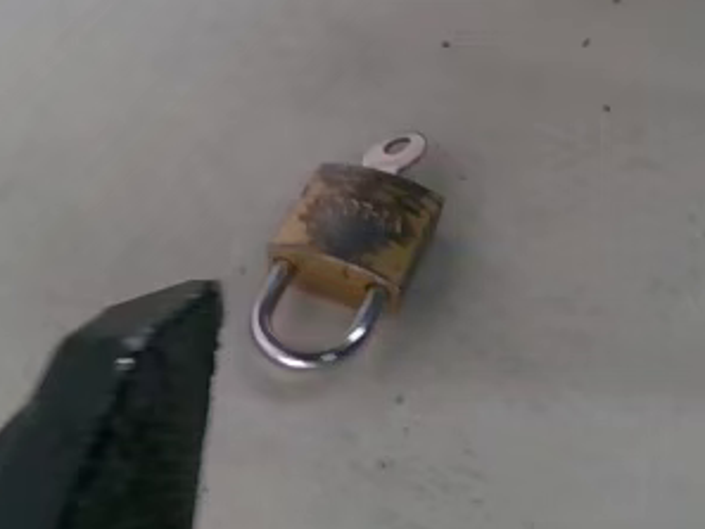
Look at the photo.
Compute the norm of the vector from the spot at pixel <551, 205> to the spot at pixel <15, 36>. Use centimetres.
12.3
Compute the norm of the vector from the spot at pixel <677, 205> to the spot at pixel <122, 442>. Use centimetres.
13.2
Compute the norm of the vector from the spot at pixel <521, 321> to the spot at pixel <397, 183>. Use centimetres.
3.2
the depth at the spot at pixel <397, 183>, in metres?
0.163
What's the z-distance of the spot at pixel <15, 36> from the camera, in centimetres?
20.7
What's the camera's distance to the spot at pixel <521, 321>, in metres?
0.157
